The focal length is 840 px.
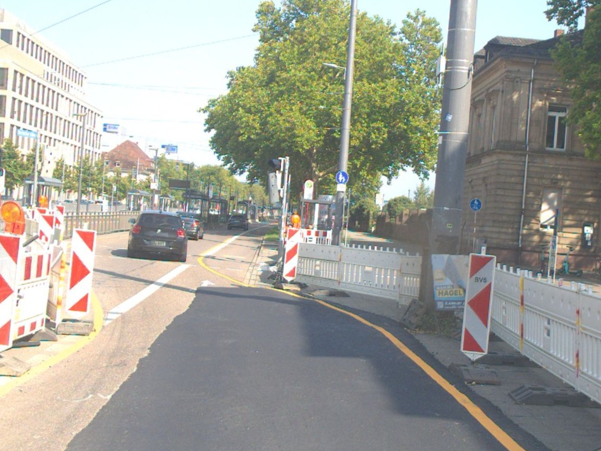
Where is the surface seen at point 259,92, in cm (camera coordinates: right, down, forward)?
(-267, -830, 5506)

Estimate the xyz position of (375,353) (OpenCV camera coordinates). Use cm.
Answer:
(86, 139, 949)

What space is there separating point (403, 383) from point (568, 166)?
1389 inches

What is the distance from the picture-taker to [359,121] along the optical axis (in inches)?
2398

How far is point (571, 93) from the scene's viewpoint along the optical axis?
36.5 meters

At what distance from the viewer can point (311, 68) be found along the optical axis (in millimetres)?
58673

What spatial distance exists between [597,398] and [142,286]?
1155 cm

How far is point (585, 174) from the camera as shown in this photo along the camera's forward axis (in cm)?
4095

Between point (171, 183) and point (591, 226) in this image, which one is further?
point (171, 183)

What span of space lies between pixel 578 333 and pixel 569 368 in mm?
490

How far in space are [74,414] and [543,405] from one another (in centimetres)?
429

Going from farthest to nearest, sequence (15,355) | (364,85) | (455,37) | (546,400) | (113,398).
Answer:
1. (364,85)
2. (455,37)
3. (15,355)
4. (546,400)
5. (113,398)

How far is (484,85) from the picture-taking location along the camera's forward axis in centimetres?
4571

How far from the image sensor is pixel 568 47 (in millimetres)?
42328

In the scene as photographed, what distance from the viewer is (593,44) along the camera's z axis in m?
36.9

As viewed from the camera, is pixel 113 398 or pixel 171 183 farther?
pixel 171 183

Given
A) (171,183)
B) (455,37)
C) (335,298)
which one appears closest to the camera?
(455,37)

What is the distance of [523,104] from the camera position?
4094 cm

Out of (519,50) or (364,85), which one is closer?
(519,50)

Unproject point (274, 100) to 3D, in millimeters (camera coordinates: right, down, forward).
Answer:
(-1768, -8224, 57800)

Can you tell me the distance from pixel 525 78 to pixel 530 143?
10.0 ft

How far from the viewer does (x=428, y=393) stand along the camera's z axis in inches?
295

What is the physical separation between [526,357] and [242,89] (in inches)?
1879
